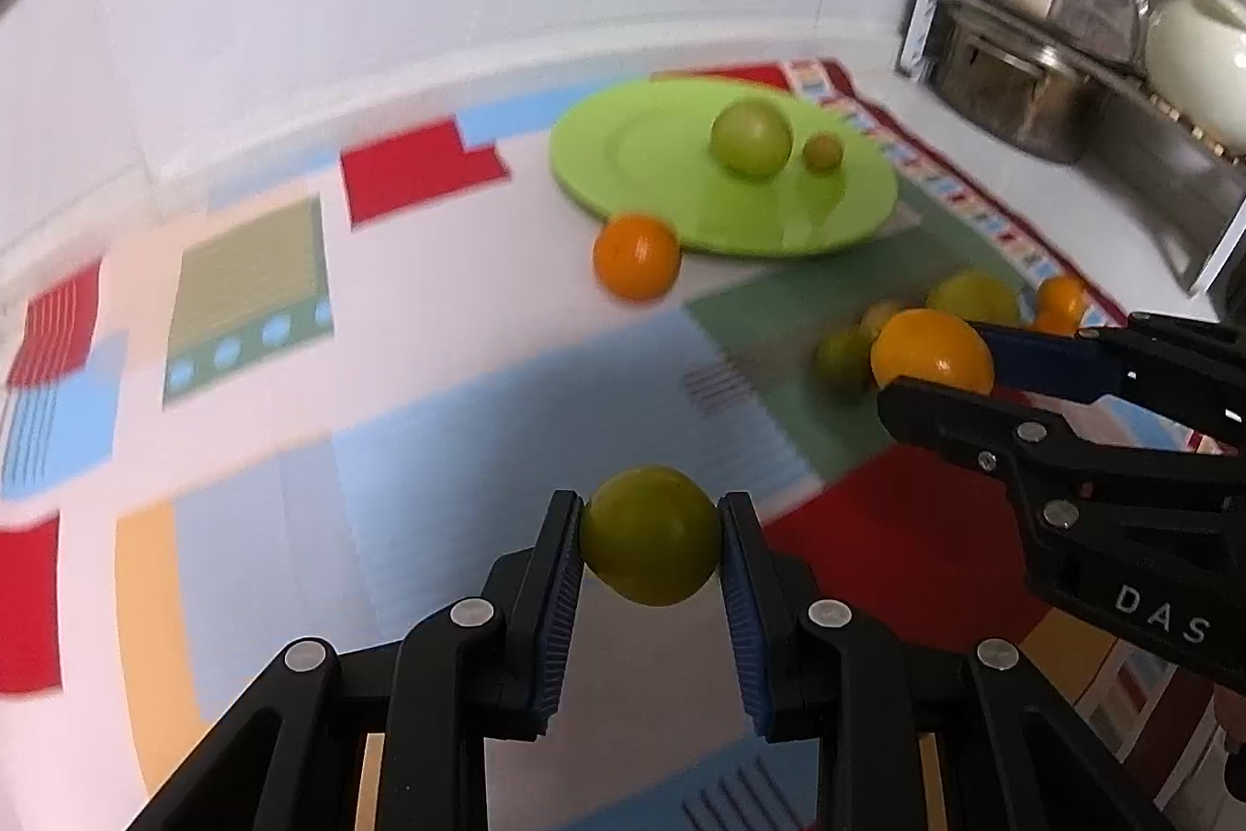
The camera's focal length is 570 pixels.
Which way do you tap the orange @ (923, 343), right or left in this view, to open the gap between it and the big yellow-green fruit @ (648, 529)?
right

Plotting raw top-origin pixel (x, y) centers on a standard y-up chart, which point sits nearer the chart's top, the big yellow-green fruit @ (648, 529) or the green fruit @ (750, 131)?
the big yellow-green fruit

Someone behind the camera has a finger on the big yellow-green fruit @ (648, 529). Should I tell them to slide it right or left to reach the orange @ (923, 343)?
right

To make 'the green fruit @ (750, 131) is ___ the camera than the orange @ (923, 343)' false, which would you put in the blank, farther from or closer to?
closer to

If you resized a life-size image of the green fruit @ (750, 131) to match the actual dimensions of the big yellow-green fruit @ (648, 529), would you be shrinking it?
yes

